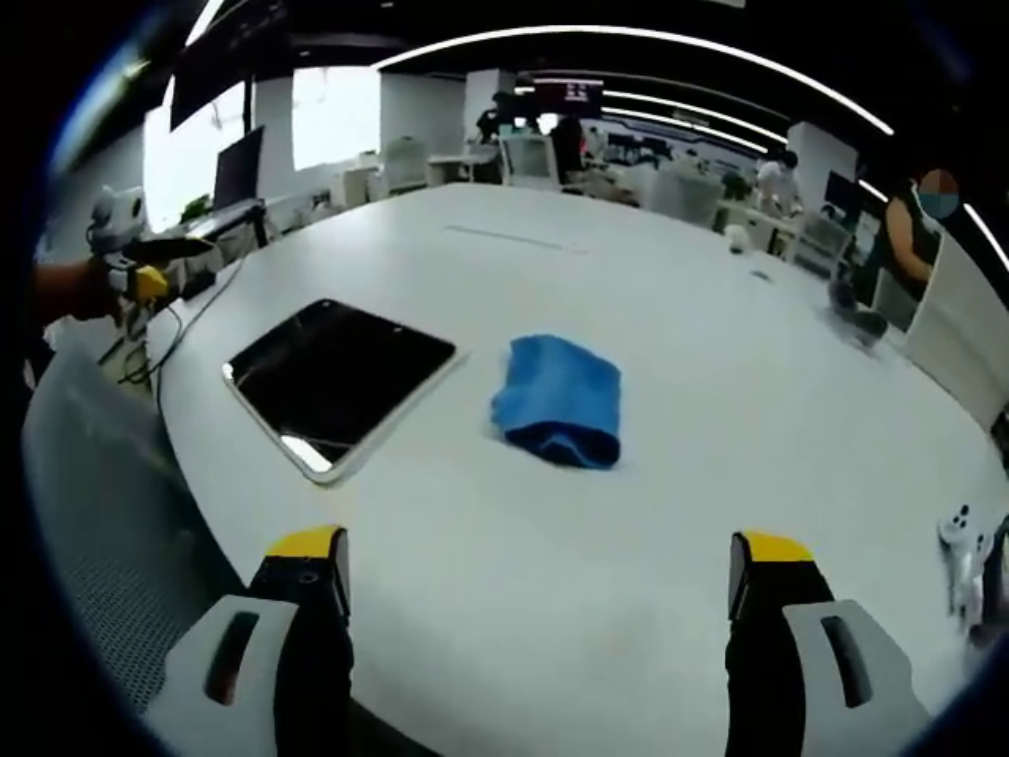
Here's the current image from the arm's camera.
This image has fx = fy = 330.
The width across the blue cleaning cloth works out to 0.08 meters.
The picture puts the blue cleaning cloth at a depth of 0.20 meters.
